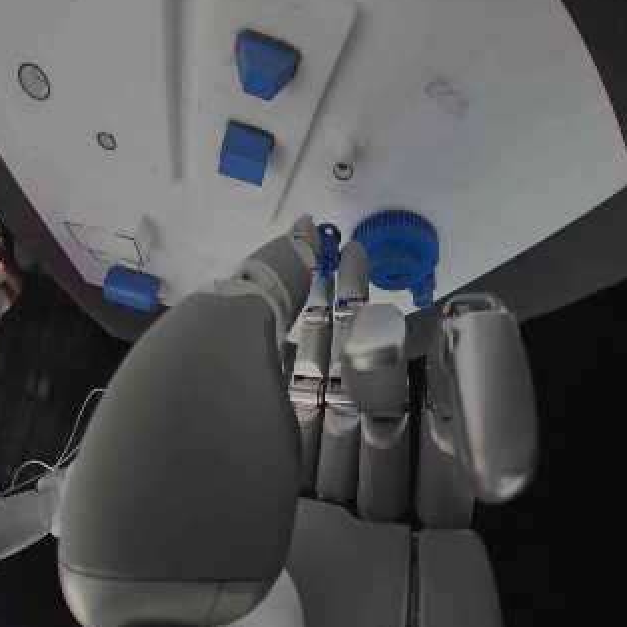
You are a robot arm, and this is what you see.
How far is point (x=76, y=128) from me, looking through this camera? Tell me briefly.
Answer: 9.7 centimetres from the camera.
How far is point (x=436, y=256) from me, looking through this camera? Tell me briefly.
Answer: 15.9 centimetres from the camera.
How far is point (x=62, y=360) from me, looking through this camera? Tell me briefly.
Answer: 109.9 centimetres from the camera.
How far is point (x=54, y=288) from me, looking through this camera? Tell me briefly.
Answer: 111.0 centimetres from the camera.
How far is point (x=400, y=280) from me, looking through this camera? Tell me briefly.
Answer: 17.2 centimetres from the camera.
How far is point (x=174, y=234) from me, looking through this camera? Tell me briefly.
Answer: 19.2 centimetres from the camera.
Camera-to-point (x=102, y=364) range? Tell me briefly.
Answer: 123.9 centimetres from the camera.
